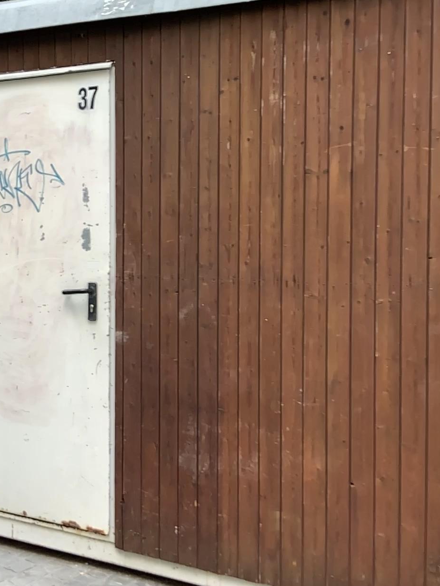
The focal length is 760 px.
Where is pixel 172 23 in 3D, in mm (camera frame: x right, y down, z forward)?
(-188, -1075, 2975)

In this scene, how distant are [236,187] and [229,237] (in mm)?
193

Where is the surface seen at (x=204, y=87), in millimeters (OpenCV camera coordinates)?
(-59, -801, 2923)

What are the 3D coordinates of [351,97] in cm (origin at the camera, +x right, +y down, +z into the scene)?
(46, -69, 267)

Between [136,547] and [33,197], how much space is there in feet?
5.13

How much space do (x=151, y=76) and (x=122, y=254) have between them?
0.74 m

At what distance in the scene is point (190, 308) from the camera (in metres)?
3.02

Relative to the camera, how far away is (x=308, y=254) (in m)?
2.79

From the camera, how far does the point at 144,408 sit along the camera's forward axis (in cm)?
315

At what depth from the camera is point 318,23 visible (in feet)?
8.89

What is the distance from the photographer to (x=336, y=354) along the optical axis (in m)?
2.77

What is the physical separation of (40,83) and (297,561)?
2.23 metres

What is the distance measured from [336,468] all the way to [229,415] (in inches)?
17.8

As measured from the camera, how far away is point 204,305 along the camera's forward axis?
2.99 m

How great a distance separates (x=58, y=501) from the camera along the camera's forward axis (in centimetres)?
339

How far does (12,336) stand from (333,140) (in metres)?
1.70

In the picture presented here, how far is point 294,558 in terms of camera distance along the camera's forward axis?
291cm

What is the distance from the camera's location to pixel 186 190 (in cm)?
299
